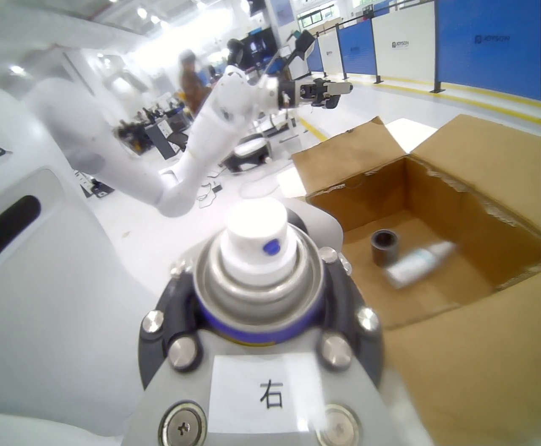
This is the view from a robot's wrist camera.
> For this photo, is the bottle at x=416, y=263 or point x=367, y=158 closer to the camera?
the bottle at x=416, y=263
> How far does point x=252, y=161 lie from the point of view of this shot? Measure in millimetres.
2862 millimetres
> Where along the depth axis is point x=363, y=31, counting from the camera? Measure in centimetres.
336.5 centimetres
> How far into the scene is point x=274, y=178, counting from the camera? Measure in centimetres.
252.7 centimetres
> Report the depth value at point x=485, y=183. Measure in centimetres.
27.9 centimetres
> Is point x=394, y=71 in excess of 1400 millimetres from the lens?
yes
